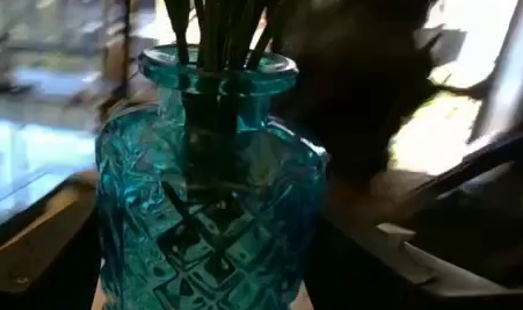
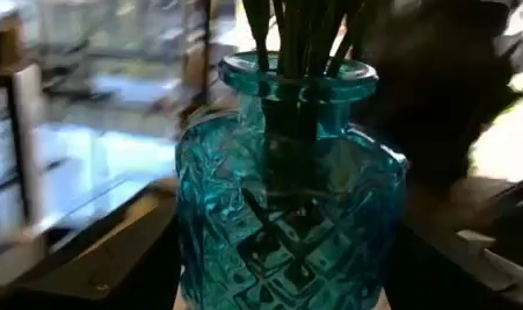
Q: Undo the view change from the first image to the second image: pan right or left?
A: right
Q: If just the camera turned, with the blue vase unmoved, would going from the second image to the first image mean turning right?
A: yes
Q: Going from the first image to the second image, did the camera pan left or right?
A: left
